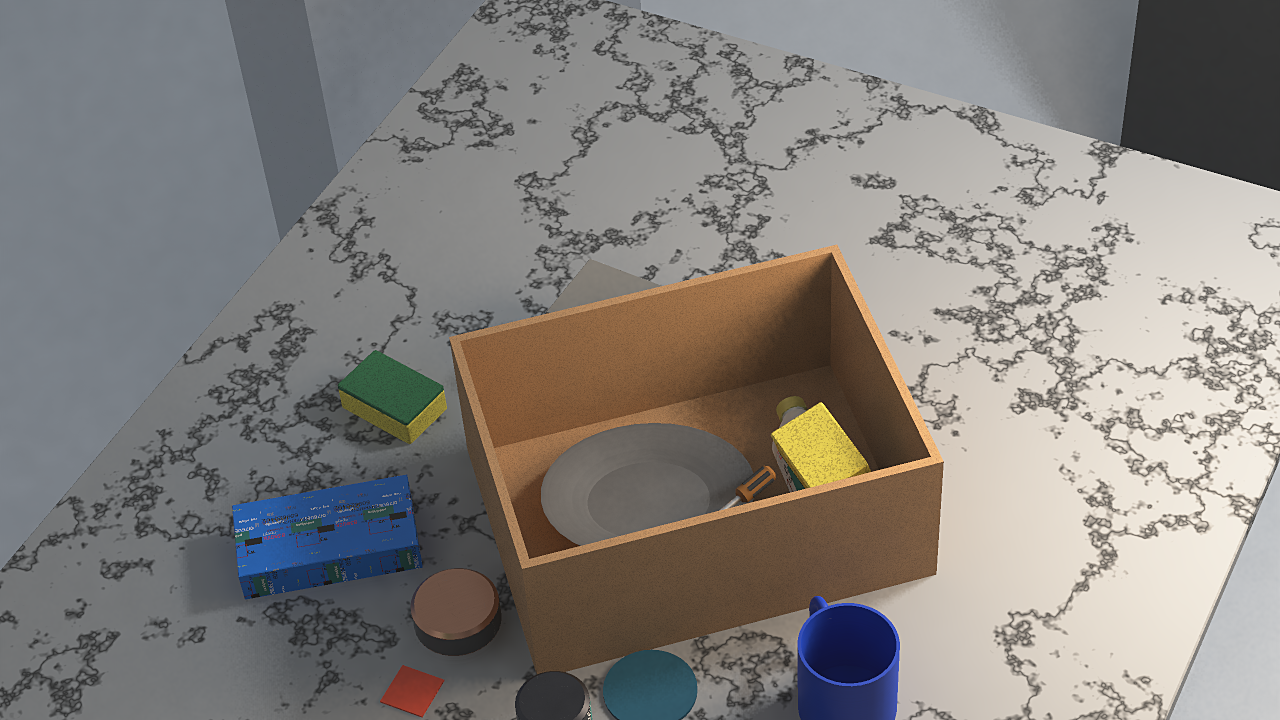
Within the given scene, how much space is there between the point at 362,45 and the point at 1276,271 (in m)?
1.29

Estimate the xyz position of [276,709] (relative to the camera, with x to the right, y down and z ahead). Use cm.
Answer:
(-34.3, 33.0, 222.6)

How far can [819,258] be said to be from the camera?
7.746 feet

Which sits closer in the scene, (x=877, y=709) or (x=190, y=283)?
(x=877, y=709)

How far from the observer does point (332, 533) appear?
2.32m

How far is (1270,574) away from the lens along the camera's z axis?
3.29 m

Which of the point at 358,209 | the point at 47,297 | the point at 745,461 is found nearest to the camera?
the point at 745,461

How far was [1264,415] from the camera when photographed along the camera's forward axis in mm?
2407

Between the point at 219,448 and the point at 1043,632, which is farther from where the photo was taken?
the point at 219,448

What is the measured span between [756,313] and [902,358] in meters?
0.19

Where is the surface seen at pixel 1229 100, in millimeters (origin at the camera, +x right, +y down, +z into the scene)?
(882, -388, 3530)

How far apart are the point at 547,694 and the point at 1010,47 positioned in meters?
2.30

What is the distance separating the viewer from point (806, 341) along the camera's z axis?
2.44 metres

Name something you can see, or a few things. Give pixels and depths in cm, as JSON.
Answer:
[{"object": "tile", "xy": [412, 691], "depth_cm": 222.9}, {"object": "sponge", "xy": [818, 449], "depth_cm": 226.5}]

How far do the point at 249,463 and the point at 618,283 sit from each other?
0.42m

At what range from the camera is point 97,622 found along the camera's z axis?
230.7cm

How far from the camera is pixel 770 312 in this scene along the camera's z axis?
2.40 m

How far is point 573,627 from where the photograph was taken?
2191 mm
